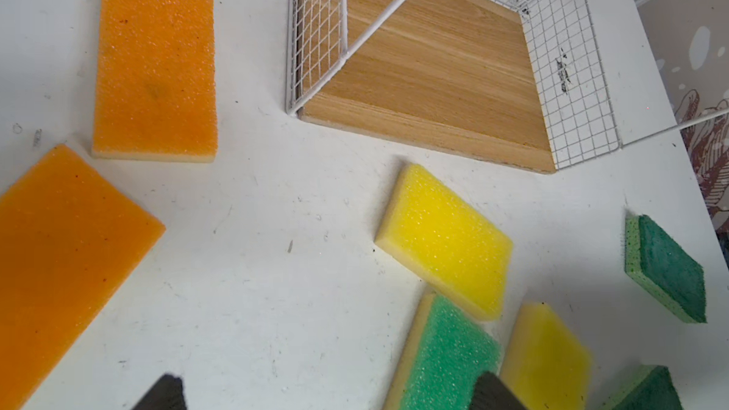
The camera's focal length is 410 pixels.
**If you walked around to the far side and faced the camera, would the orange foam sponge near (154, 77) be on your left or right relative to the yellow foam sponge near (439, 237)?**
right

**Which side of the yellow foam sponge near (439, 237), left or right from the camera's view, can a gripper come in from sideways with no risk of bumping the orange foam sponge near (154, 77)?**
right

